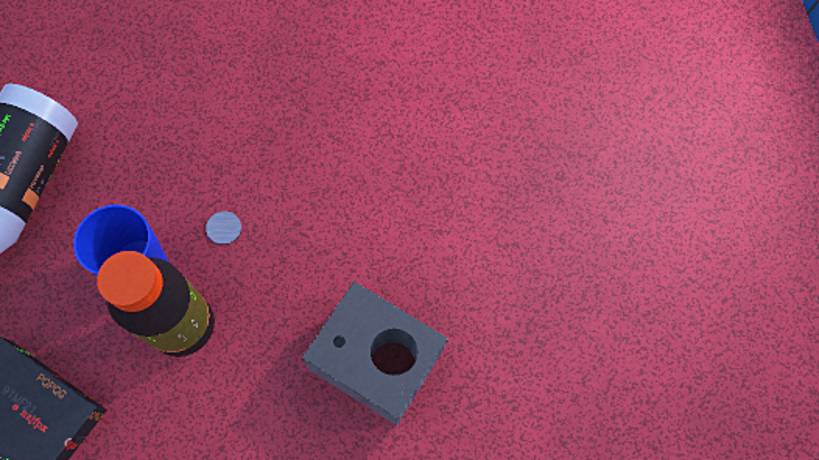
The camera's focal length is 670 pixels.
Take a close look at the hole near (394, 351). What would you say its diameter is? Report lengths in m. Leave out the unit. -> 0.029
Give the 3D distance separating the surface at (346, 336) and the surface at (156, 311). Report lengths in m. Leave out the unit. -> 0.109
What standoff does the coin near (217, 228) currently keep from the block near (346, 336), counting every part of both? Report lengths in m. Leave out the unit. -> 0.093
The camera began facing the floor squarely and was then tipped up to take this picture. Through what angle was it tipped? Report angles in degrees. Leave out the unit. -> 22
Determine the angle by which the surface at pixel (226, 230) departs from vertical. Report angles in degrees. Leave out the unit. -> 90
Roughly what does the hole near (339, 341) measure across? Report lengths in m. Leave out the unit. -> 0.007
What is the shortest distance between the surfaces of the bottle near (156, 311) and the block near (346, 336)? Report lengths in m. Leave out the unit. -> 0.069
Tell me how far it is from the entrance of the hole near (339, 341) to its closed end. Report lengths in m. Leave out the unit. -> 0.006
